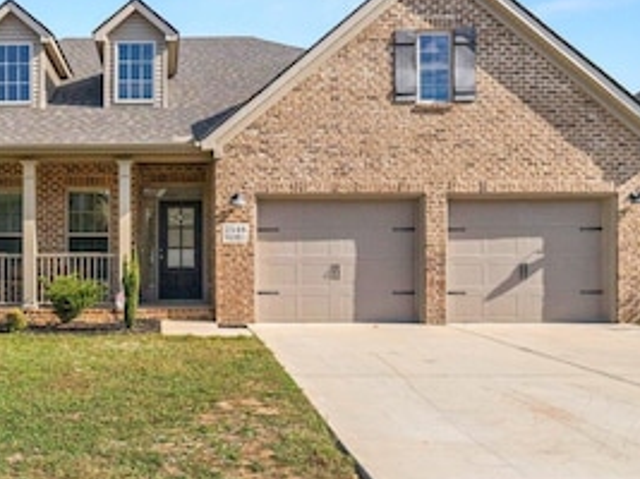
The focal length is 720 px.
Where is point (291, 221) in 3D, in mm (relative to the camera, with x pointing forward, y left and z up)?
(14236, 624, 346)

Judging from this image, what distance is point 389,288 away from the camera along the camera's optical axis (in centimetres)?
1462

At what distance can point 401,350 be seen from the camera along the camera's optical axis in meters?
11.1

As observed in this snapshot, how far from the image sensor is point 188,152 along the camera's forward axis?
45.1ft

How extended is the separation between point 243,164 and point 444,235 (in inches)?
159

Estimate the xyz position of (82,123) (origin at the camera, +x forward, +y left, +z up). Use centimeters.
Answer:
(1383, 471, 234)

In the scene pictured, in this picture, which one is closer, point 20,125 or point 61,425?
point 61,425

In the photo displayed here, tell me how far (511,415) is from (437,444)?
4.56 feet

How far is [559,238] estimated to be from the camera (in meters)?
15.3

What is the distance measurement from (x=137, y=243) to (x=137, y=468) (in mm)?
10616

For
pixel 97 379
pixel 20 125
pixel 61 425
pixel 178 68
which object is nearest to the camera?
pixel 61 425

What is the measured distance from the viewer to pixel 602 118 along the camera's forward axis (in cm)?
1526

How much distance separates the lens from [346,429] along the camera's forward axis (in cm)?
660

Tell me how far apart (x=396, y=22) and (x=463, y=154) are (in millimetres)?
2786

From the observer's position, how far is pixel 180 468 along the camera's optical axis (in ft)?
17.4

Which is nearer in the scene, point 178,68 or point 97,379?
point 97,379

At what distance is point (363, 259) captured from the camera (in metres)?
14.5

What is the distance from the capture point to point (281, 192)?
13909mm

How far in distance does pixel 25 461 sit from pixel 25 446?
0.37 m

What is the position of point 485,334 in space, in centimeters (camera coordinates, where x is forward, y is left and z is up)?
(1338, -269, -164)

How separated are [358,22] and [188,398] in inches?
360

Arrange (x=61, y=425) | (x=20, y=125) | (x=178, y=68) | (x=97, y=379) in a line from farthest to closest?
1. (x=178, y=68)
2. (x=20, y=125)
3. (x=97, y=379)
4. (x=61, y=425)
